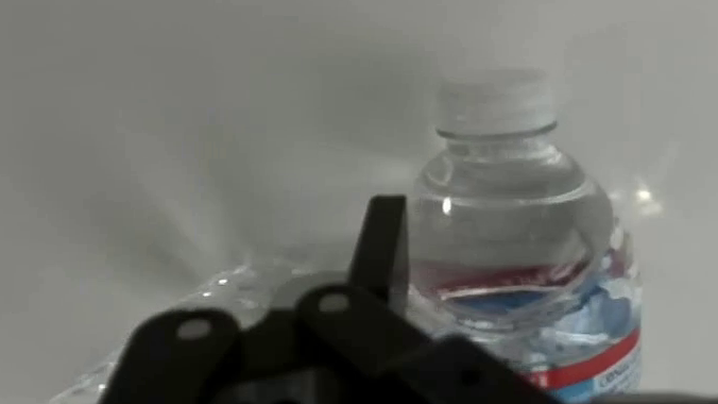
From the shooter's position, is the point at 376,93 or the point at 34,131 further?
the point at 34,131

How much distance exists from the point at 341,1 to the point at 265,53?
28 mm

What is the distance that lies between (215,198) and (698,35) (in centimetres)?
14.8

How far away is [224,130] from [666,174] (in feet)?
0.420

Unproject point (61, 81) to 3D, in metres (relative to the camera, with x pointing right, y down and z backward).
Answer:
(-0.089, -0.037, -0.249)

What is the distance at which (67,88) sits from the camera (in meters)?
0.249

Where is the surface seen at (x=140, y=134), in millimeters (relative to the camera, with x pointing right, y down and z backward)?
(-65, -21, -247)

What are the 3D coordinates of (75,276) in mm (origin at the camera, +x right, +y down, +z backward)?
(-90, 24, -273)

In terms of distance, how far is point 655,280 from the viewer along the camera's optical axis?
21.2 cm

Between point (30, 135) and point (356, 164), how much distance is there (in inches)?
4.14

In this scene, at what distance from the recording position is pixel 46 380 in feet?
0.956

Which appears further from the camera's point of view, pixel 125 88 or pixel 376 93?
pixel 125 88

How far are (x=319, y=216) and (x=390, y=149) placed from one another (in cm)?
3.1

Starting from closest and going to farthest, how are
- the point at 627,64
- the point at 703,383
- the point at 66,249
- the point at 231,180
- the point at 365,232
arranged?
1. the point at 365,232
2. the point at 627,64
3. the point at 703,383
4. the point at 231,180
5. the point at 66,249

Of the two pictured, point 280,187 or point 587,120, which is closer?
point 587,120

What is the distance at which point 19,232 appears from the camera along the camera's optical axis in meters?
0.273

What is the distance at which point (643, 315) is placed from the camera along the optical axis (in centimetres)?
21.6

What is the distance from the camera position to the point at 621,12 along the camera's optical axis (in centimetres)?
19.1

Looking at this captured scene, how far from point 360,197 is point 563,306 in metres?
0.083

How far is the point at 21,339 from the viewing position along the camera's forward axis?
289 mm

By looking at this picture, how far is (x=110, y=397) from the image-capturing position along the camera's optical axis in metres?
0.102

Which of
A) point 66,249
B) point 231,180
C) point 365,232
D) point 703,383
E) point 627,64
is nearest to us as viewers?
point 365,232

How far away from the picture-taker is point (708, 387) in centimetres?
21.7
